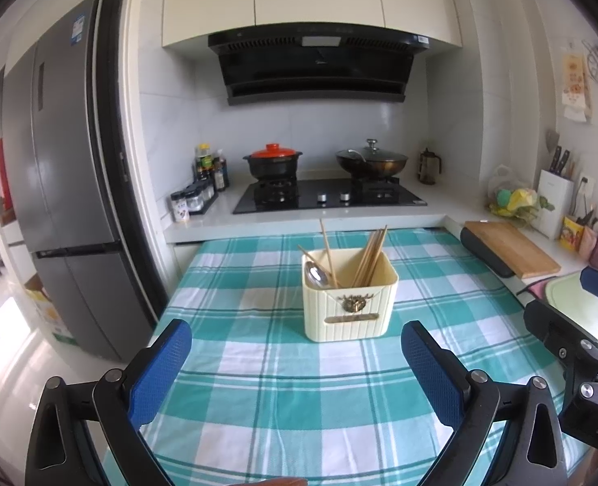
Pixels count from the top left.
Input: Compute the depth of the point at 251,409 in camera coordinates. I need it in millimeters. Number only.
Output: 318
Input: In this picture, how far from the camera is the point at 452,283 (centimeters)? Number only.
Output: 55.4
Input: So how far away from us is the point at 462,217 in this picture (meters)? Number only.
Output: 0.784
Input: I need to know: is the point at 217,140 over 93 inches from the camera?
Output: no
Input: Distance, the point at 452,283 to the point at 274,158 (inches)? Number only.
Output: 29.9
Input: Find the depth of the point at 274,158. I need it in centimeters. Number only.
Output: 93.7
